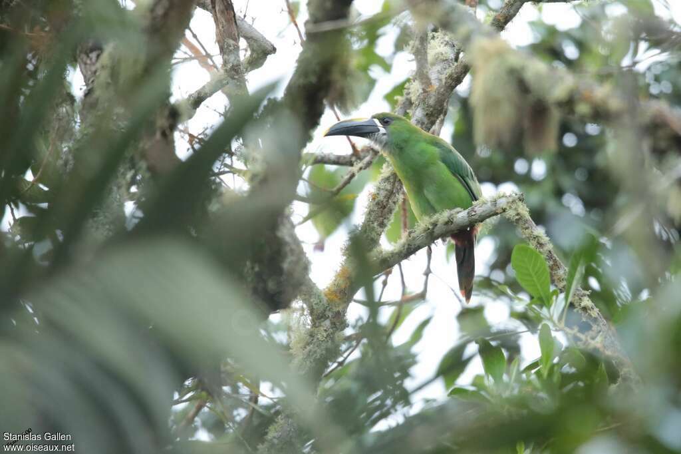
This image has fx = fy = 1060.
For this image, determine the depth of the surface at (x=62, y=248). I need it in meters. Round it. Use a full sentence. The surface at (x=62, y=248) appears at a camera distance of 0.66 meters.
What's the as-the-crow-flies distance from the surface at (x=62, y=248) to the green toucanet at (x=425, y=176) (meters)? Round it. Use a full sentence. The estimated distance from the green toucanet at (x=425, y=176) to the surface at (x=62, y=248) is 0.77 meters.
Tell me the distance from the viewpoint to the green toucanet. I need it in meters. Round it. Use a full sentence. The camera's distance to the green toucanet comes out to 1.37 meters.
